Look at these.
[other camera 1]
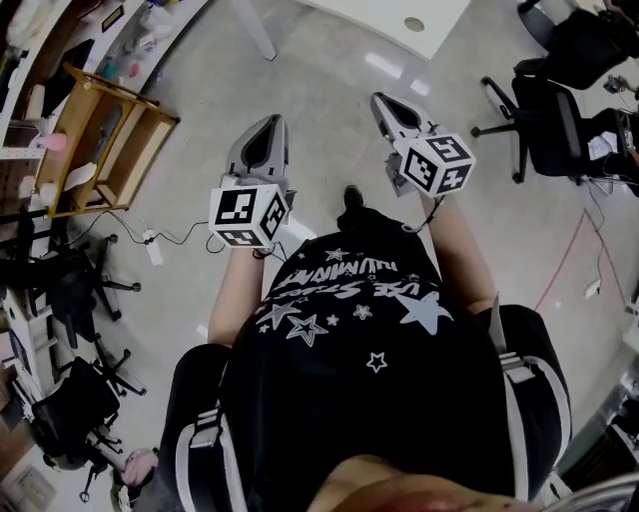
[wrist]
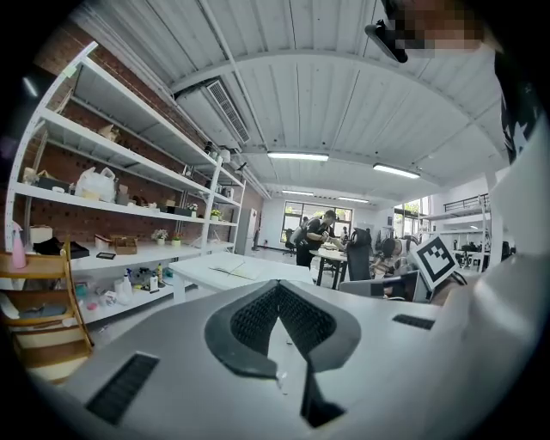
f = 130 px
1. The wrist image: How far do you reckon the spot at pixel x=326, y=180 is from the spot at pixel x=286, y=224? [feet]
Roughly 7.5 ft
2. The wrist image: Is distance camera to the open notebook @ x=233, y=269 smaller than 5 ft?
Yes
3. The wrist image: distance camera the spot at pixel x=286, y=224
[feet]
Roughly 17.2 ft
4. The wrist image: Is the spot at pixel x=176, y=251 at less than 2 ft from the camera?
No
